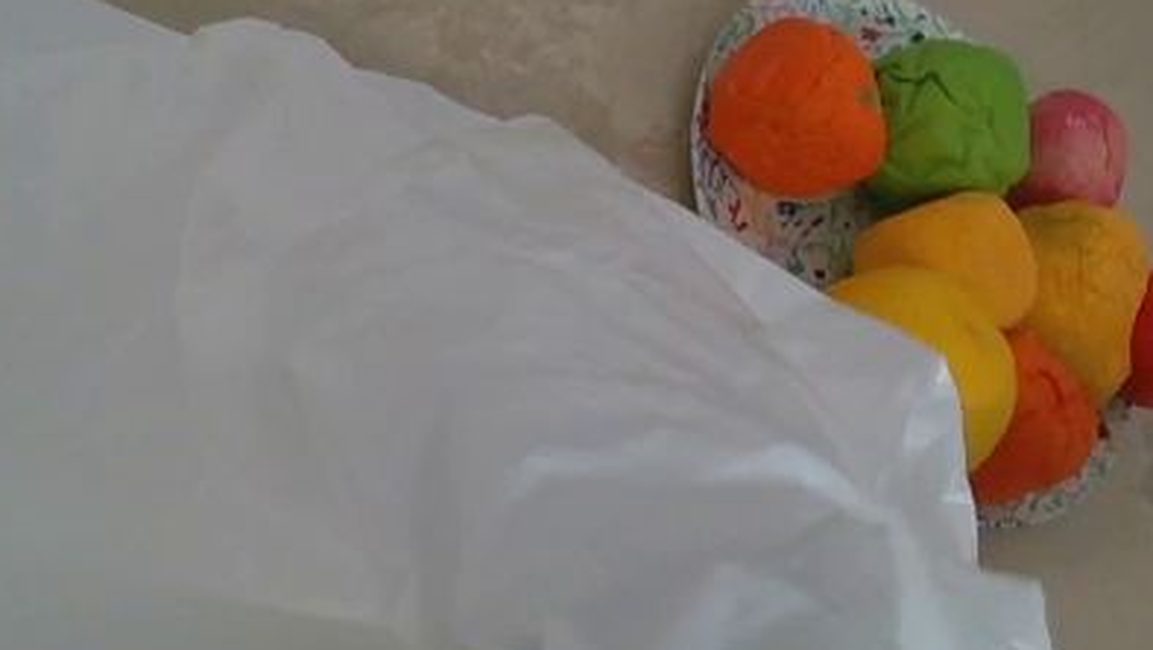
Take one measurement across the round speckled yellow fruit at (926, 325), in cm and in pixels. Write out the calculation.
True size ≈ 6.5 cm
Edge pixels: (882, 271), (1006, 423)
Apparent size = √((1006 - 882)² + (423 - 271)²) = 196 px
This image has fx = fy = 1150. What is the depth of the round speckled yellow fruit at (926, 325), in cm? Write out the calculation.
Depth = focal length · true size / apparent size = 1150 · 6.5 / 196 = 38.1 cm
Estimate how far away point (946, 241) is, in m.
0.42
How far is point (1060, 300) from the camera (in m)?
0.45
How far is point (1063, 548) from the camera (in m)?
0.48
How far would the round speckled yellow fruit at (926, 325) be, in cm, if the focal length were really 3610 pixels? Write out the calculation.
Depth = focal length · true size / apparent size = 3610 · 6.5 / 196 = 119.7 cm
